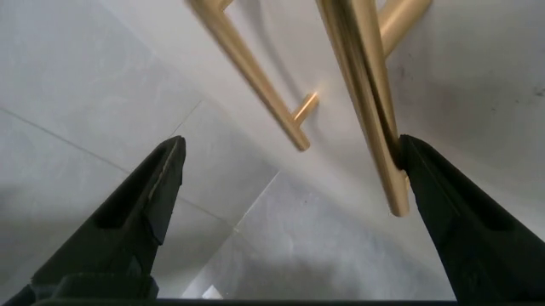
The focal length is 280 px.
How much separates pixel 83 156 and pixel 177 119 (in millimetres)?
184

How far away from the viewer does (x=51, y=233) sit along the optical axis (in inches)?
20.78

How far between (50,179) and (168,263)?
40.0 centimetres

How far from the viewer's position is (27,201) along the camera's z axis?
1.560ft

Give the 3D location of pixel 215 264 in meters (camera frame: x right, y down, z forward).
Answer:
(-0.172, 0.348, 0.857)

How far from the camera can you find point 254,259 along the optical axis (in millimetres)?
808

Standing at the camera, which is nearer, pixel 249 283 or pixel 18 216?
pixel 18 216

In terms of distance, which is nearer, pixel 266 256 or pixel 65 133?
pixel 65 133

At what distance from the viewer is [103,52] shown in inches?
17.72

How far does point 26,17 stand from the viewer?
37.5 centimetres

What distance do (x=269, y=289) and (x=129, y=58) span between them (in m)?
0.649

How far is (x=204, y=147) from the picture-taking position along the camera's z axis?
2.179 ft

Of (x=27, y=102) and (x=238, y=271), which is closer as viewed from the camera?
(x=27, y=102)

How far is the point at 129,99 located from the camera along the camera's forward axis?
507 mm

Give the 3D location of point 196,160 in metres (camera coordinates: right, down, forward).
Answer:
(-0.178, 0.018, 0.664)

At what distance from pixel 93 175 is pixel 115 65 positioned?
21.3cm

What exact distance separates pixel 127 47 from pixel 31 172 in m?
0.265

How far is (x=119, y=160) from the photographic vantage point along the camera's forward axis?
545 mm

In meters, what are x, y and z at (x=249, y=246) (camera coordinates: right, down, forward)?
(-0.062, 0.284, 0.832)

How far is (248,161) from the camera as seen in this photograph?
785 millimetres

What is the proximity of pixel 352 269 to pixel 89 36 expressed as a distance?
2.372 ft
